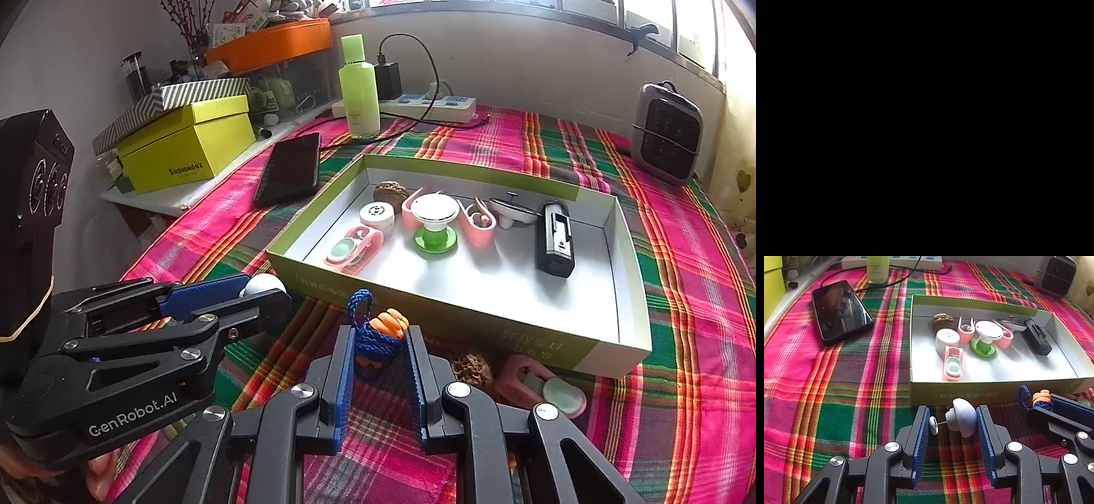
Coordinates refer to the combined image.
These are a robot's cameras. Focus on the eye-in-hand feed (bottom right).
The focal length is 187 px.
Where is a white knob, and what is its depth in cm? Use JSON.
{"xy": [961, 420], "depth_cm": 10.8}
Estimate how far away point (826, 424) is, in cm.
13.4
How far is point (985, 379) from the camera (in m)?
0.20
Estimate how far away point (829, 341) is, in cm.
19.2
